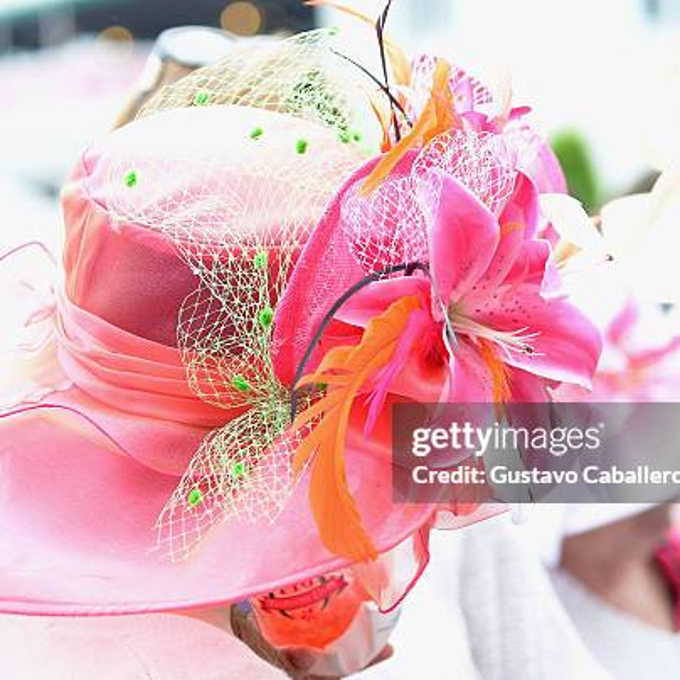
Q: Camera distance of the pink lily flower seen at x=482, y=308?
A: 1010 millimetres
Q: Edge to edge, how wide is the lily petal seen at x=552, y=337?
A: 47 millimetres
Q: What's the biggest dimension of the orange feather seen at x=334, y=428?
A: 141 millimetres
Q: For a two-finger grasp, how wide is the pink lily flower seen at x=482, y=308?
A: 139 millimetres
Q: What's the distance to the orange feather seen at x=334, y=428 from the camera position?
A: 967 millimetres
Q: Roughly how long would you say the hat crown seen at x=194, y=207 is?
A: 180 millimetres
Q: Looking at the netting veil with dots seen at x=246, y=258, how wide is it?
A: 113 millimetres
